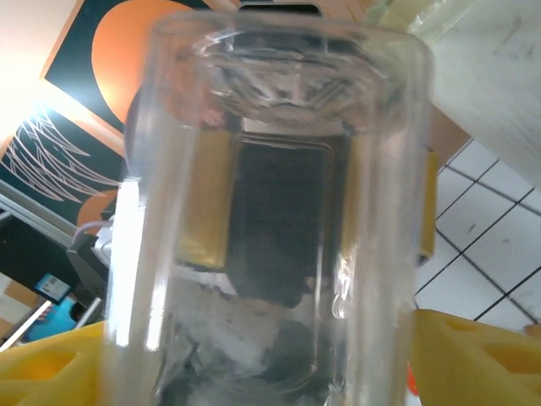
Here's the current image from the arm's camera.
How far away from the viewer does pixel (x=478, y=196) sit in cm?
52.4 centimeters

How far away from the viewer does pixel (x=394, y=17) sit in cm?
41.8 centimeters

How far away from the viewer does pixel (x=103, y=154) sit in cm?
71.4 centimeters

How far away from the viewer does pixel (x=43, y=290) sit in cm?
83.6 centimeters

How far away from the viewer does pixel (x=40, y=180) sit in cm?
72.4 centimeters

